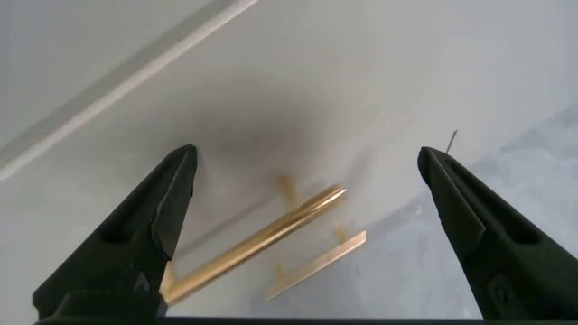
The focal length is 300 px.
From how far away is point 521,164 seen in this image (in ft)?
1.764

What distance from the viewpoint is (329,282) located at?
576 millimetres

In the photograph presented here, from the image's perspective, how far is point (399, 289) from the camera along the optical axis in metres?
0.538

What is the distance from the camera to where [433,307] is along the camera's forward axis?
1.677ft

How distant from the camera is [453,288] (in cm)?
51.1

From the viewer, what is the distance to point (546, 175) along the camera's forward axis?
51.9 cm

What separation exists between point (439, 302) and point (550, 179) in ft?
0.965

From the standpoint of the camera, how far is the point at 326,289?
22.62 inches

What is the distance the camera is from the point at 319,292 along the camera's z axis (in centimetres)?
57.7

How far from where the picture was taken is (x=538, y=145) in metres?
0.538

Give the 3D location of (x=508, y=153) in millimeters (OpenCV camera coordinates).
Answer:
(415, -15, 549)

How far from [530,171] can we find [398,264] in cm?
29.1

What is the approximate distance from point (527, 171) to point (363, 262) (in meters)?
0.342

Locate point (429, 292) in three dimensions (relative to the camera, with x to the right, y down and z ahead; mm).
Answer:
(253, 233, 521)

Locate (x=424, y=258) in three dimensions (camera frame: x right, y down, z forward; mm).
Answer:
(254, 178, 541)
